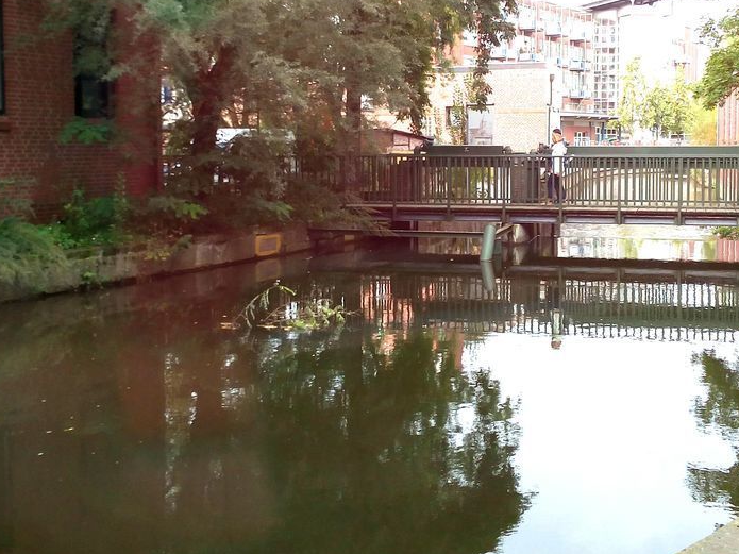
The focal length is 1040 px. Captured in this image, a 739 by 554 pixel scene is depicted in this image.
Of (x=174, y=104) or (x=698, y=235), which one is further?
(x=698, y=235)

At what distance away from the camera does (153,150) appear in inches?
618

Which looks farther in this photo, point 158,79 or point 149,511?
point 158,79

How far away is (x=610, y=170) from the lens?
17.8 meters

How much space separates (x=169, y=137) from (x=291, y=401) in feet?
31.1

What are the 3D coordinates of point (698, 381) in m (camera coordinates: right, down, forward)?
(2.58, 0.82, 8.11)

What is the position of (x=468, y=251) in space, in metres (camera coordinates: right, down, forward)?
(1.82, -0.47, 18.95)

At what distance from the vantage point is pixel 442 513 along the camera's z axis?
5197 millimetres

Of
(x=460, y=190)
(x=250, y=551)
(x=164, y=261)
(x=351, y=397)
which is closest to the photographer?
(x=250, y=551)

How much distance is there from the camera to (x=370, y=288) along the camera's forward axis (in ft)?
45.2

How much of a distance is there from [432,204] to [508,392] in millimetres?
11368

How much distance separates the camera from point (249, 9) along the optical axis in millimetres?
12761

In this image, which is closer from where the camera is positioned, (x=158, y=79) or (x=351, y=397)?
(x=351, y=397)

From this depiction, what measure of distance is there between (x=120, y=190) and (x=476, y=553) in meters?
11.1

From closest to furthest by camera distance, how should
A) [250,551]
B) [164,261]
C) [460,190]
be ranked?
[250,551] < [164,261] < [460,190]

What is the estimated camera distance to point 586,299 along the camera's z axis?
12938 mm

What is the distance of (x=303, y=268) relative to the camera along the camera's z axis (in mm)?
15785

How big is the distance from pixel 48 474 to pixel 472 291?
8.41 m

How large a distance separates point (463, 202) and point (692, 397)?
1140cm

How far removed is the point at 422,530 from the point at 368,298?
7.93m

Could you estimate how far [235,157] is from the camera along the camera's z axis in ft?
49.4

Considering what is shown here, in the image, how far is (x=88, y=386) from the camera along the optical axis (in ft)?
26.4

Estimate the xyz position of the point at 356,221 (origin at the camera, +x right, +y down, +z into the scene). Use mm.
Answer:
(-217, -965, 17985)
